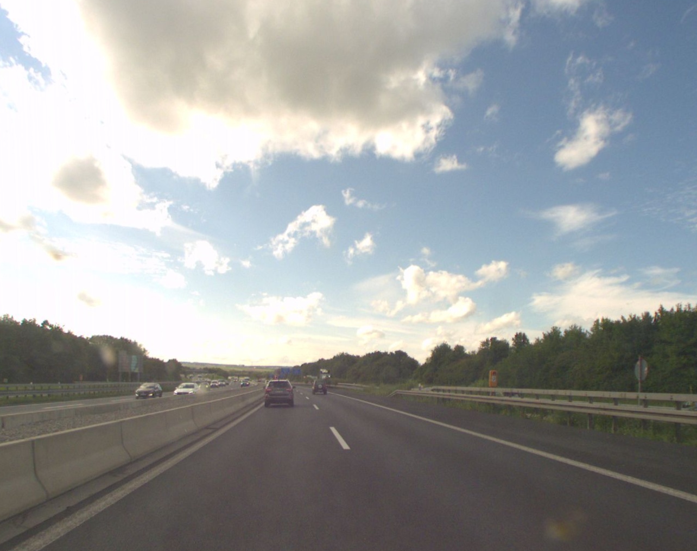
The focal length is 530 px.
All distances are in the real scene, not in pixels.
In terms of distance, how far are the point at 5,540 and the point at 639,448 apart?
39.2ft

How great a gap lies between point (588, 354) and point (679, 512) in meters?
78.3

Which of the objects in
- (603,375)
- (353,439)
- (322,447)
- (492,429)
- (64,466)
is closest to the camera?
(64,466)

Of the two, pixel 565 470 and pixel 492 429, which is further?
pixel 492 429

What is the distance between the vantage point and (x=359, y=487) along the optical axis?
7221mm

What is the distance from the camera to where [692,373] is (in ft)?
198

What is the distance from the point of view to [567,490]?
23.4ft

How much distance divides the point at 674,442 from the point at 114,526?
40.9ft

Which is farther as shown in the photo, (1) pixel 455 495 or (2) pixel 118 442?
(2) pixel 118 442

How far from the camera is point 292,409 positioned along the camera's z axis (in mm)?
28264

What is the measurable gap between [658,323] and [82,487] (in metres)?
74.9

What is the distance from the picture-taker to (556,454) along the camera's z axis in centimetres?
1055

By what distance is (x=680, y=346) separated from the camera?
6254 cm

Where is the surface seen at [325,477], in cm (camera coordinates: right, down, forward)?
(-37, 313, 788)

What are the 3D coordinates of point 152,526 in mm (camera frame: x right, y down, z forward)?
(-2103, 2627, 5059)

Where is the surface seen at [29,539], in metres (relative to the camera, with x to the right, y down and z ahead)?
(-3.12, 2.50, 4.44)

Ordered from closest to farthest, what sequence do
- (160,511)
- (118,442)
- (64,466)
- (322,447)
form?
1. (160,511)
2. (64,466)
3. (118,442)
4. (322,447)

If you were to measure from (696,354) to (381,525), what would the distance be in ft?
219

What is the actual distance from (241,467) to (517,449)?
6.01 metres

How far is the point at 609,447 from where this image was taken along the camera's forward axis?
11.7 m

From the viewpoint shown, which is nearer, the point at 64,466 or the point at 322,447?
the point at 64,466

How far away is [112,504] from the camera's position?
5.96 meters

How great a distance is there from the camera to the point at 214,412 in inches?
810
